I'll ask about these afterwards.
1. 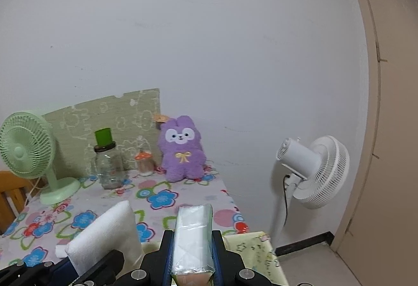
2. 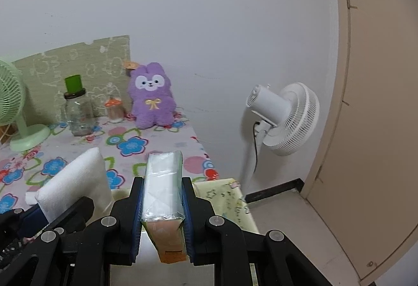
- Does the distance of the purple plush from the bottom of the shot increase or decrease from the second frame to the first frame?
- decrease
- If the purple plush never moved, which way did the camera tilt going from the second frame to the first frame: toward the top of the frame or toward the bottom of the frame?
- toward the top of the frame
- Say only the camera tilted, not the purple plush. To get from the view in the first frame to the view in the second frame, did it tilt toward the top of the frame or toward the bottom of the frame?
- toward the bottom of the frame
